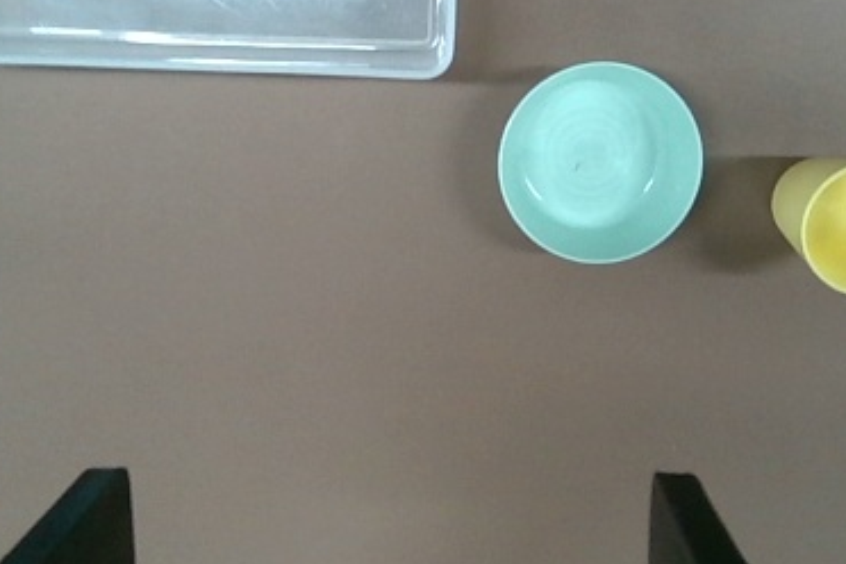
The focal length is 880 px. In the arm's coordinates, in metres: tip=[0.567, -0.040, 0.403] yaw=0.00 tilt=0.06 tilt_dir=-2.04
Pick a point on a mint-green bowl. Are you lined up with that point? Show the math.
Mint-green bowl: at (599, 162)
Going straight down, the gripper lands at: (448, 196)
Offset right in the image ≈ 0.096 m
Offset up in the image ≈ 0.020 m
Image right, in the arm's axes = (cos(yaw), sin(yaw)) = (cos(0.00), sin(0.00)) = (1.000, 0.000)
Image up, in the arm's axes = (-sin(yaw), cos(yaw)) = (0.000, 1.000)
Move = offset right × image right + offset up × image up = 0.096 × (1.000, 0.000) + 0.020 × (0.000, 1.000) = (0.096, 0.020) m
Target = tip + move = (0.567, -0.040) + (0.096, 0.020) = (0.663, -0.020) m
Length of the move = √(0.096² + 0.020²) = 0.098 m
Lined up (within 0.02 m)? 0.098 ≥ 0.02, so no
